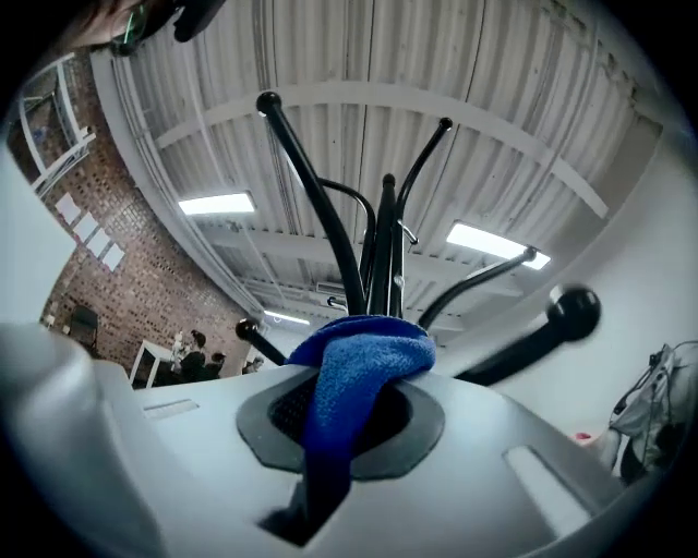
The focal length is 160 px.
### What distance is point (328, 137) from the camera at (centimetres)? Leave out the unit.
124.0

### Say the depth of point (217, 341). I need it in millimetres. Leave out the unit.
3277

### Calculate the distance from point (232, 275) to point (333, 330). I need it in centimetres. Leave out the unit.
374.8

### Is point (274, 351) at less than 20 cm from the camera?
Yes

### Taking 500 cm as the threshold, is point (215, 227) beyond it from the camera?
No

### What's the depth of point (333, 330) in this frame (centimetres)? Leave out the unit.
9.2

